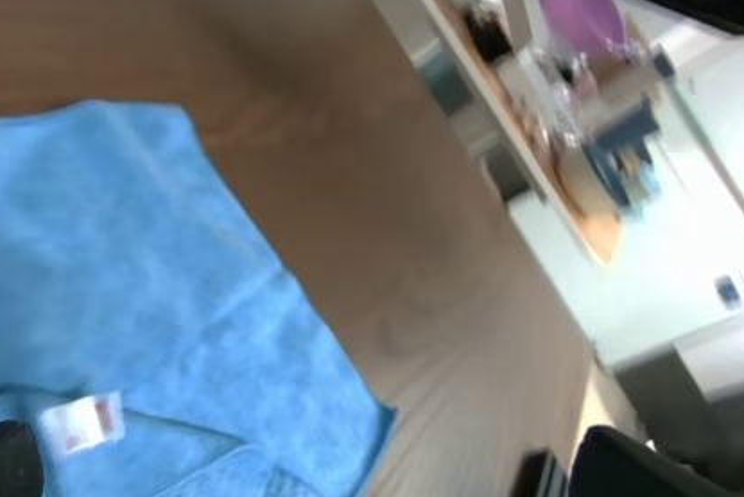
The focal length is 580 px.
**How far is the cloth at pixel <86, 279> laterally from where the fingertips are? Roughly is fine. Reply in plain English.**
Roughly 112mm left for the cloth at pixel <86, 279>.

**Along the approach direction, how far is the cloth at pixel <86, 279> past the fingertips? Roughly is fine. Reply in plain English.**
I'd say 196mm.

**Along the viewing direction, how far away is the tag at pixel <83, 424>? Roughly is fine. Reply in plain English.**
That's 255mm.

**How far does the tag at pixel <83, 424> sit to either side of the jaws? Roughly is fine. Reply in plain English.**
95mm left to line up with the tag at pixel <83, 424>.

